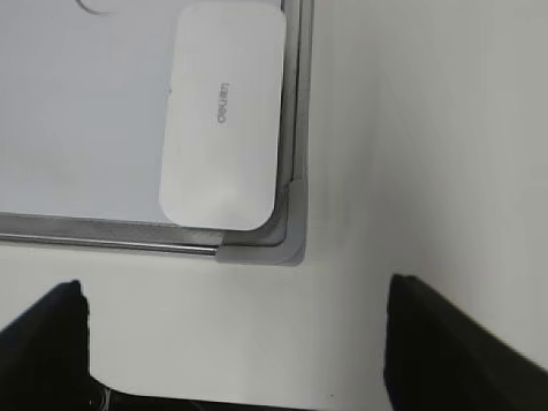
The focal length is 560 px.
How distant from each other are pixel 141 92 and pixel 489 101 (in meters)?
0.20

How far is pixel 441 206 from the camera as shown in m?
0.32

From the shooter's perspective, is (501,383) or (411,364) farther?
(411,364)

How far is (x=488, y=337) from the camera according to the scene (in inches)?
3.77

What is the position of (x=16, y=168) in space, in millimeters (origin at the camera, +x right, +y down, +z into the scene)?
(-151, -22, 324)

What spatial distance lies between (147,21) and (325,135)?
0.13 m

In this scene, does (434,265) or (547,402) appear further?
(434,265)

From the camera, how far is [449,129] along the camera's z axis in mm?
325

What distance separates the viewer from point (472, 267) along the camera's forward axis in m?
0.31

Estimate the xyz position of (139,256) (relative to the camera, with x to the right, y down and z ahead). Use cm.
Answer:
(-7.7, 2.9, 31.9)

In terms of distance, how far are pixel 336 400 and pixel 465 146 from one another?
0.509 feet

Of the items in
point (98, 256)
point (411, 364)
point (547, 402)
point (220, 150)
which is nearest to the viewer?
point (547, 402)

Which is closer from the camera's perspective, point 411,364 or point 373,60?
point 411,364

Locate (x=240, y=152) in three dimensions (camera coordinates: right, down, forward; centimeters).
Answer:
(-1.7, -2.7, 28.7)

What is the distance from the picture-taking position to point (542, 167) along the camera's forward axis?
0.32 metres

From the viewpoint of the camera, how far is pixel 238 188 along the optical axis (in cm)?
28.5

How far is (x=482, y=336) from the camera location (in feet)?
0.32

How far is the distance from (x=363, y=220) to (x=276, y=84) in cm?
8.9

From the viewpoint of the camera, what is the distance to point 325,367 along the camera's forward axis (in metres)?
0.30

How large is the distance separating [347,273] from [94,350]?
0.478ft

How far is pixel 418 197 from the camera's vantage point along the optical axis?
0.32 metres

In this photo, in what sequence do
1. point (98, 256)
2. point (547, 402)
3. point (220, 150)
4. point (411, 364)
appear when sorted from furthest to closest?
point (98, 256) > point (220, 150) > point (411, 364) > point (547, 402)

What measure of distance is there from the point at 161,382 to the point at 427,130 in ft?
0.67
